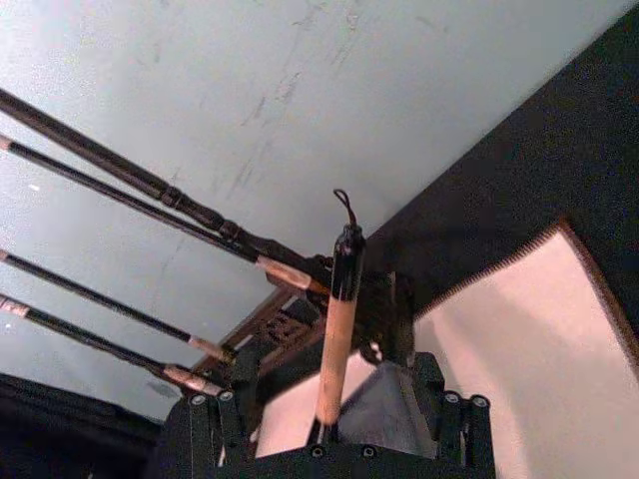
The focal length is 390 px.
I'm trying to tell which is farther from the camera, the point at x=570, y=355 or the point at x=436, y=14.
the point at x=436, y=14

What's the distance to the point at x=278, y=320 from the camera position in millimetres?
322 mm

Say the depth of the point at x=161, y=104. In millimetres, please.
379 mm

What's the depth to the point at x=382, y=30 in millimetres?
309 mm

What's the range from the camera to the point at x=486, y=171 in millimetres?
321 mm

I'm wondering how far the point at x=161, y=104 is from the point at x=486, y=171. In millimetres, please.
305 mm

